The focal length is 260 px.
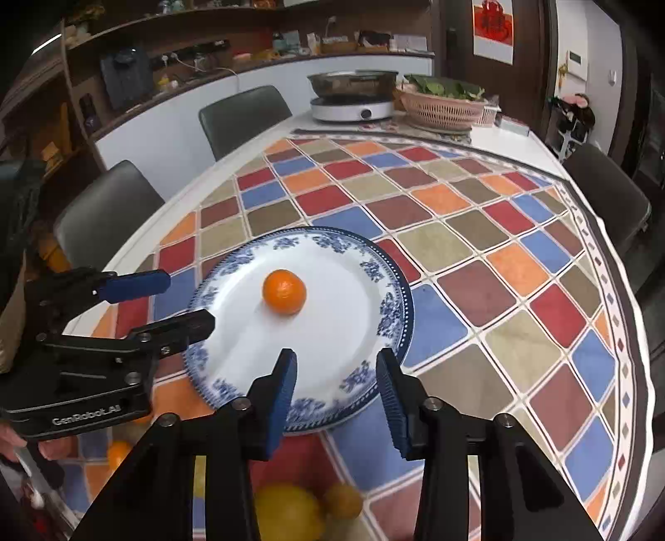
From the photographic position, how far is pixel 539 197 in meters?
0.336

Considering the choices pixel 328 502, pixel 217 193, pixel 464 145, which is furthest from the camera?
pixel 464 145

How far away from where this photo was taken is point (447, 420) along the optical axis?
6.4 cm

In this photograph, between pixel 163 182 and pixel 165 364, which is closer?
pixel 165 364

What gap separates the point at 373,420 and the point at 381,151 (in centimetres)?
46.9

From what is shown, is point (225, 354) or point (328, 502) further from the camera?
point (225, 354)

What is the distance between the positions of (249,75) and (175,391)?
146.9cm

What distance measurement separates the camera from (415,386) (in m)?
0.086

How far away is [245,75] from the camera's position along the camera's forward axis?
93.7 centimetres

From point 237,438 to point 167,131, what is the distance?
114.8 centimetres

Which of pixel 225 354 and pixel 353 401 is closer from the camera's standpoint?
pixel 353 401

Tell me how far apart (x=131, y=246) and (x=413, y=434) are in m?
0.507

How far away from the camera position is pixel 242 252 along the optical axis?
0.916ft

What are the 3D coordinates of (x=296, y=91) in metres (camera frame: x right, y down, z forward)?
(-0.263, -1.280, 1.314)

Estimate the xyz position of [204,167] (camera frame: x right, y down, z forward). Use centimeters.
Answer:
(-60.4, -55.0, 97.5)

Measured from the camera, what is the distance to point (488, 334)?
0.199 meters

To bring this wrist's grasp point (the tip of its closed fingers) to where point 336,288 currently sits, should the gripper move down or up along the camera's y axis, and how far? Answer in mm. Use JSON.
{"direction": "up", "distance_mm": 35}

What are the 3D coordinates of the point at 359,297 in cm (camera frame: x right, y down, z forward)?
(2.2, 1.0, 23.5)

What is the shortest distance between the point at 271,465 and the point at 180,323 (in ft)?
0.399

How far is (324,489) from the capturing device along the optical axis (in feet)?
0.454

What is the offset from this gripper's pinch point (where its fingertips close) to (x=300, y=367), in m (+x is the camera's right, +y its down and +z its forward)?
(-0.030, 0.028, 0.069)

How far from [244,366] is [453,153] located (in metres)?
0.529

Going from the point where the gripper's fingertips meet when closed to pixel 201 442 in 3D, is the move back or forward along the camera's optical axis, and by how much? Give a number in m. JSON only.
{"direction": "back", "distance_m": 0.071}

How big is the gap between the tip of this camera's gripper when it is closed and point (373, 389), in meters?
0.060

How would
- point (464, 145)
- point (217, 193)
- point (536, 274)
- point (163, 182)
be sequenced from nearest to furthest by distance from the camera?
1. point (536, 274)
2. point (217, 193)
3. point (464, 145)
4. point (163, 182)

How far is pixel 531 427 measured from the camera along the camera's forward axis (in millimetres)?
140

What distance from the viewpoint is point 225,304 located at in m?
0.244
